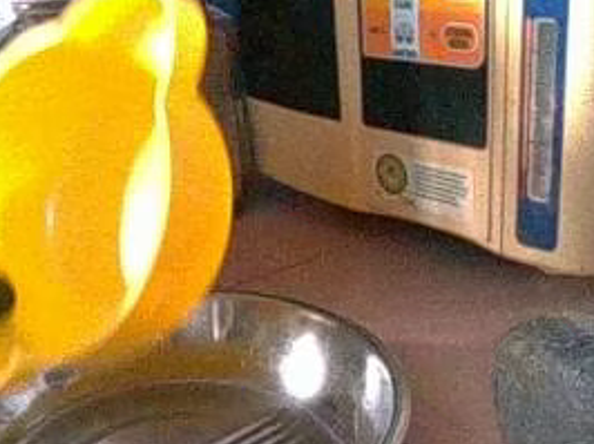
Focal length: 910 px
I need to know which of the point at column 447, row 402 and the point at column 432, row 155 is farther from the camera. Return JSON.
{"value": "point at column 432, row 155"}
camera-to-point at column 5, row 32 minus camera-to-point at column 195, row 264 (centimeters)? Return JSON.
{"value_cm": 22.4}
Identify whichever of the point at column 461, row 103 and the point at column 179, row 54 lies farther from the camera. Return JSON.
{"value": "point at column 461, row 103"}
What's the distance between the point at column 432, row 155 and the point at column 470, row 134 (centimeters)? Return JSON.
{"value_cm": 2.3}
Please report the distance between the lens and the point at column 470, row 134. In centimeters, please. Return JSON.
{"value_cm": 38.5}
